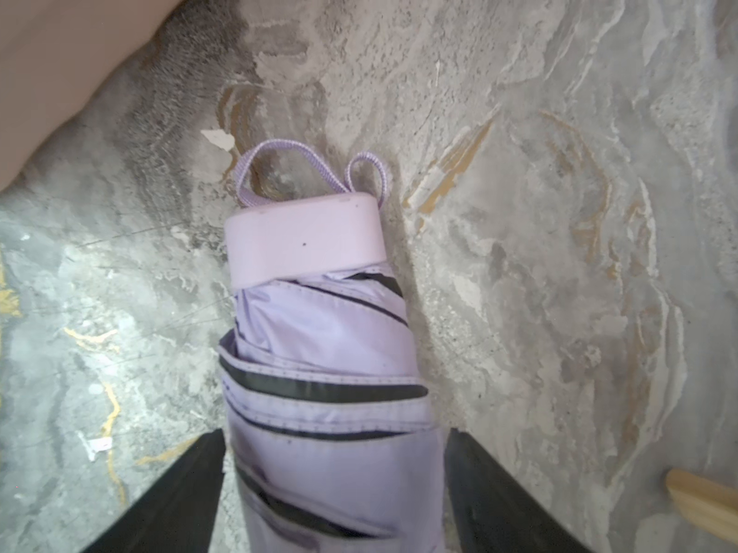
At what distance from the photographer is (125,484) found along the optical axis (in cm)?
11.0

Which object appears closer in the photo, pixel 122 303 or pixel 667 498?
pixel 122 303

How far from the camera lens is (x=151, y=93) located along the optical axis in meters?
0.11

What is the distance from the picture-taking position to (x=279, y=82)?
12.0cm

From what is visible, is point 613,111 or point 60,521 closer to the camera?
point 60,521

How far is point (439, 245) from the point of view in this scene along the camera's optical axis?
0.13 m

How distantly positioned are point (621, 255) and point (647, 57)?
0.276 ft

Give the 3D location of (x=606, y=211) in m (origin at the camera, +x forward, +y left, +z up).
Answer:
(0.149, -0.105, 0.027)

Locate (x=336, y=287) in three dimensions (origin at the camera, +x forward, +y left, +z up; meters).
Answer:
(0.100, 0.011, -0.003)

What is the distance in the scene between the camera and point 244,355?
9.5cm

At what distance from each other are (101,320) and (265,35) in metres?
0.12

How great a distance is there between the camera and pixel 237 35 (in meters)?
0.12

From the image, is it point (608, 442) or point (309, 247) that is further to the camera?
point (608, 442)

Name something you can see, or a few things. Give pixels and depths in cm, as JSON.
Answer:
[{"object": "lilac cloth", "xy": [325, 364], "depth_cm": 9.5}]

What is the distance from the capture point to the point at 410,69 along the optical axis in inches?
5.15

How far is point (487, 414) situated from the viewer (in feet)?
0.45

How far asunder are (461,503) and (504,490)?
0.02 m

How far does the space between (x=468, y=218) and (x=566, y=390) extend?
0.08 m
